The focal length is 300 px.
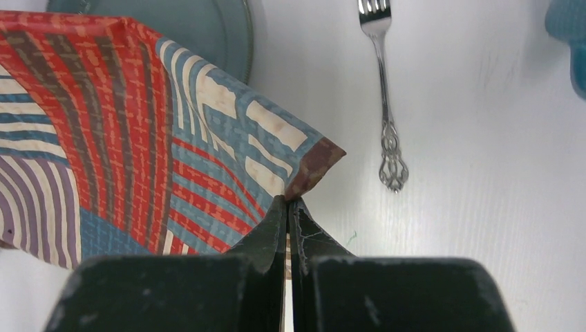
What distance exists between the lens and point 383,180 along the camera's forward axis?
0.276 m

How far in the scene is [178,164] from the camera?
21.3cm

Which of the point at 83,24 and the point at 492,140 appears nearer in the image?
the point at 83,24

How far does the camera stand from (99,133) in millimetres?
223

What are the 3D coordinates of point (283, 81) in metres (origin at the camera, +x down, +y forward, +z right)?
(-0.080, 0.281, -0.007)

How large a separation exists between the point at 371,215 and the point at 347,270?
0.261 m

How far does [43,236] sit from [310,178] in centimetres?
30.1

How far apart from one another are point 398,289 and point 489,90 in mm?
280

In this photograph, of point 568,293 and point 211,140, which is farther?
point 568,293

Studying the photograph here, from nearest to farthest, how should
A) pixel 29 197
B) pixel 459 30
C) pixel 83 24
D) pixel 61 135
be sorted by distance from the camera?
1. pixel 83 24
2. pixel 61 135
3. pixel 459 30
4. pixel 29 197

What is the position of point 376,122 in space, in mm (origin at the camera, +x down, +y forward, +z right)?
(-40, 270, 77)

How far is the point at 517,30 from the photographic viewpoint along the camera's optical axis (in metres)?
0.242

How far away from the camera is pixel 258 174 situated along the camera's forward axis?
0.511 ft

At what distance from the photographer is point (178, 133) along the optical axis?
20.1cm

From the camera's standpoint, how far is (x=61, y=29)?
16.5 centimetres

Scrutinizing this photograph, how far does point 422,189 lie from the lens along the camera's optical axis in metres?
0.271

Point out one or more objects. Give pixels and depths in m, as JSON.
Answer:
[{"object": "mat", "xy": [138, 117], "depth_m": 0.208}, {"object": "silver fork", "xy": [385, 97], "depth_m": 0.266}]

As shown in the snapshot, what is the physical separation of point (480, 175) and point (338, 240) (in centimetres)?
13.9
